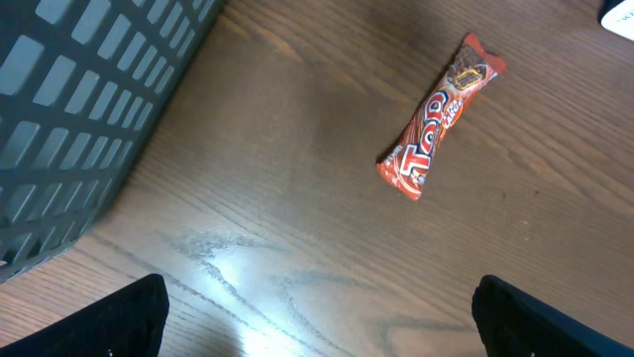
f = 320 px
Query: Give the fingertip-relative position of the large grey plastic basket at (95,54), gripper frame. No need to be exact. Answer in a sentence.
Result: To land the fingertips on the large grey plastic basket, translate the gripper 12cm left, 6cm up and 12cm forward.
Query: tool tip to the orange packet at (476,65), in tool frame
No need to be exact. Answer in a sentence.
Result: Your fingertips get to the orange packet if you move the hand 16cm right, 3cm up and 28cm forward.
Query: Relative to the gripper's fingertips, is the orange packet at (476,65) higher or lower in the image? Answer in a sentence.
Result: In the image, the orange packet at (476,65) appears higher than the gripper's fingertips.
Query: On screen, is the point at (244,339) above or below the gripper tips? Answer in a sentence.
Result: The point at (244,339) appears below the gripper tips in the picture.
